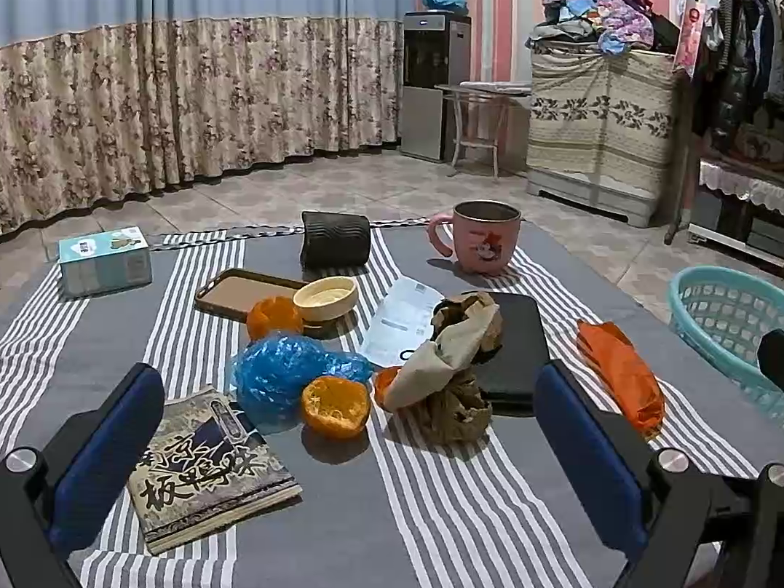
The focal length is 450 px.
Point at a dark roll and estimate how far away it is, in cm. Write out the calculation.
Pixel: (335, 239)
Endpoints: (303, 240), (369, 242)
Span in the image = √((369 − 303)² + (242 − 240)²) = 66 px
Real span ≈ 7.4 cm
Distance from the camera = focal length × real span / span in the image = 450 × 7.4 / 66 = 50.5 cm
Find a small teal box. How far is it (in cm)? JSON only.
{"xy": [100, 262], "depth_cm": 44.3}
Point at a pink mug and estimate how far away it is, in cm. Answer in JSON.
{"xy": [485, 229], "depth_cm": 46.7}
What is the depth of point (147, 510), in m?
0.217
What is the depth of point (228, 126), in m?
2.518
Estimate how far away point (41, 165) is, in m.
1.847
